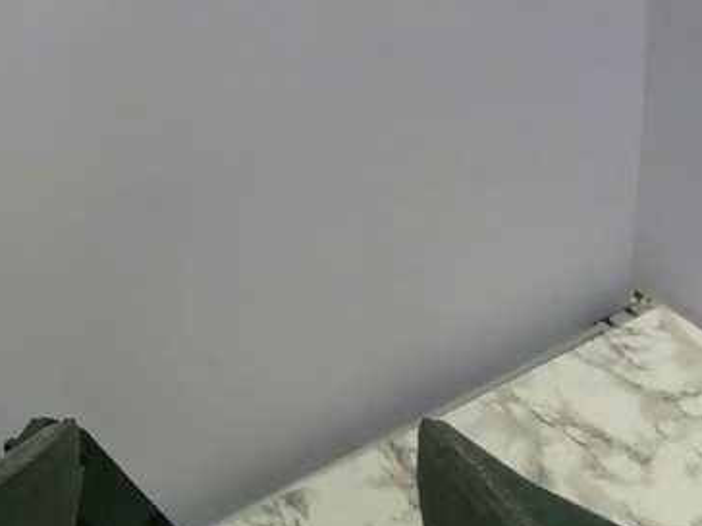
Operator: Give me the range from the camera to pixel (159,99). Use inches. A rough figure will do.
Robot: Roughly 23 in from the viewpoint.
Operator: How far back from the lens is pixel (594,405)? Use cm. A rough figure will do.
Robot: Maybe 80 cm.
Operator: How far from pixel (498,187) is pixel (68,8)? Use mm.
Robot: Somewhere around 436 mm.
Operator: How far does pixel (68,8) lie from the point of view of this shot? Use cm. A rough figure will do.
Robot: I'd estimate 52 cm.
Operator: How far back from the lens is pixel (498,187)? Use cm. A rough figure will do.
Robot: 77 cm from the camera.
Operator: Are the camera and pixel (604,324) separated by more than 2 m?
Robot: no
